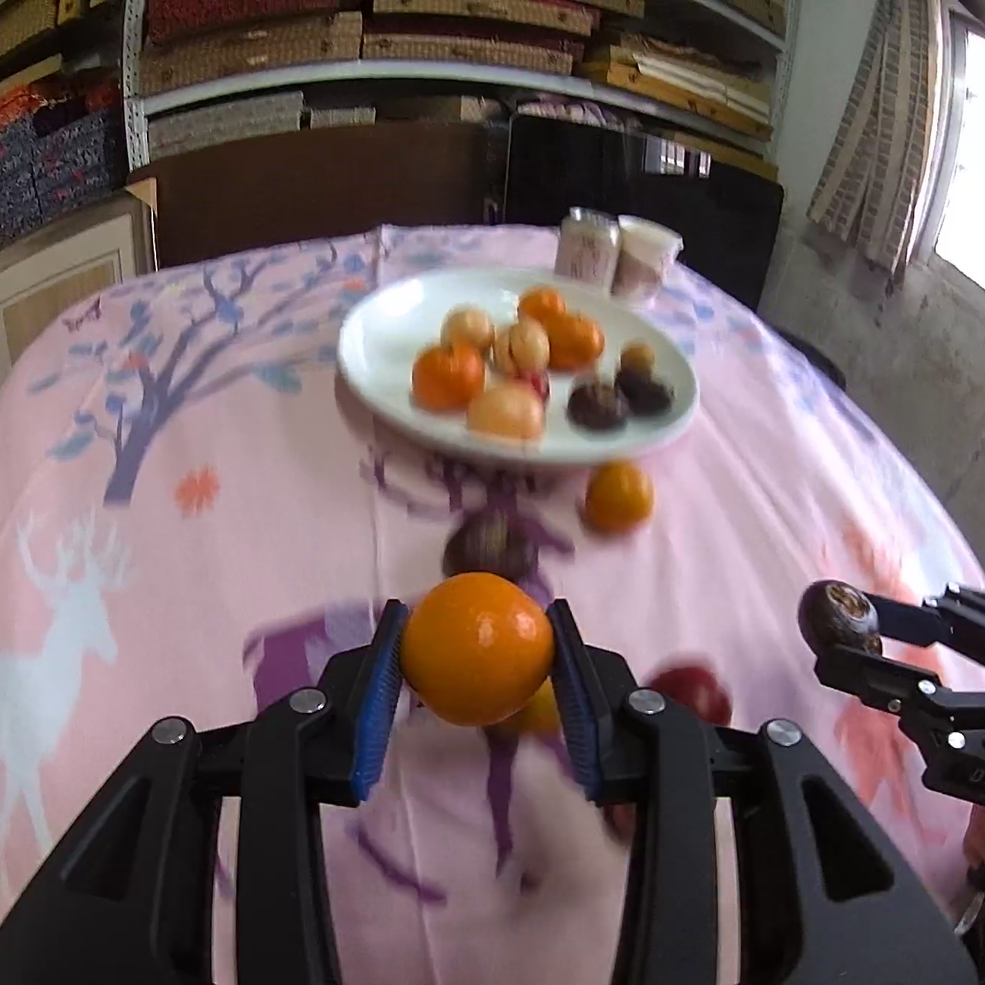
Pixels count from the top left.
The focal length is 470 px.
If the camera faces along -z, as in OpenGL, which would have the smaller z coordinate, the dark brown fruit at pixel [597, 408] or the small fruit at pixel [475, 658]?
the dark brown fruit

After a quarter turn to the left, which edge would the small red tomato at pixel [690, 686] be closer to, the top or bottom?
top

If I poke the left side of the small fruit at pixel [475, 658], as seen in the image, does it move closer to the small red tomato at pixel [690, 686]?
yes

Moving at the same steady speed straight from the camera, which could the gripper reach last, the dark brown fruit at pixel [597, 408] or the small red tomato at pixel [690, 686]?
the dark brown fruit

